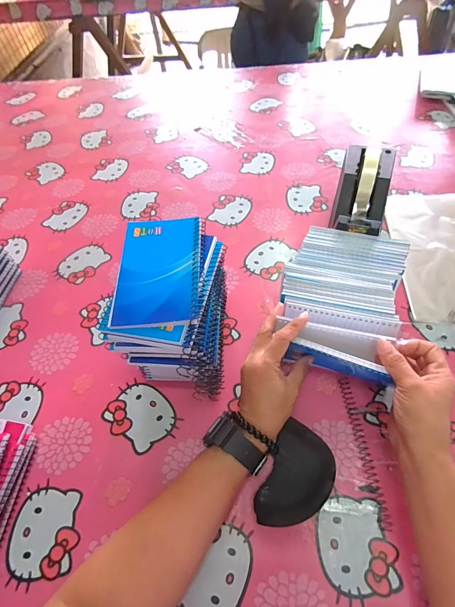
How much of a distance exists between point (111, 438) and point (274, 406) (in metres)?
0.207

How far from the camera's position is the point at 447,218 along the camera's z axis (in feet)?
1.757

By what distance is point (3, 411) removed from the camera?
0.430 m

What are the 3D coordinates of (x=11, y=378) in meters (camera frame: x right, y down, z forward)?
(-0.296, 0.102, 0.452)

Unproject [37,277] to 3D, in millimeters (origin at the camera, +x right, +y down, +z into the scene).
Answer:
(-321, -45, 551)

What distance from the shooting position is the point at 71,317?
1.645 feet

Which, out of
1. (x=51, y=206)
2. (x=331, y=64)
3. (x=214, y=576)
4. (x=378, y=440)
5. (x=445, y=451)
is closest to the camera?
(x=445, y=451)

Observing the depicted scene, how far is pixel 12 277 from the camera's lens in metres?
0.542

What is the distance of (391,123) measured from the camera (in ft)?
2.314

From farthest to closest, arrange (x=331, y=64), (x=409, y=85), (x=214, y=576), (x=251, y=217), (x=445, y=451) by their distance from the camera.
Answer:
(x=331, y=64)
(x=409, y=85)
(x=251, y=217)
(x=214, y=576)
(x=445, y=451)

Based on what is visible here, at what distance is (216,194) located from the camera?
0.629 metres

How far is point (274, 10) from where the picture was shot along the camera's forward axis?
122.1 cm

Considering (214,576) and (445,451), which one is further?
(214,576)

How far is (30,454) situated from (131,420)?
0.118 m

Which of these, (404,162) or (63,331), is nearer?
(63,331)

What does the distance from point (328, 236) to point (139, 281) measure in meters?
0.265

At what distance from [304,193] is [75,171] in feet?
1.650

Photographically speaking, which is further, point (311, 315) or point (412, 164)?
point (412, 164)

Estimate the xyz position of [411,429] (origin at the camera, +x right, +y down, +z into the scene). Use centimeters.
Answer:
(16.8, 11.5, 29.5)

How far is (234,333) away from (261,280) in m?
0.103

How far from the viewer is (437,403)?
29.9 cm

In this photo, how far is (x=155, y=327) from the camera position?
0.973ft

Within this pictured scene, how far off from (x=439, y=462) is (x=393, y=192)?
0.481 m
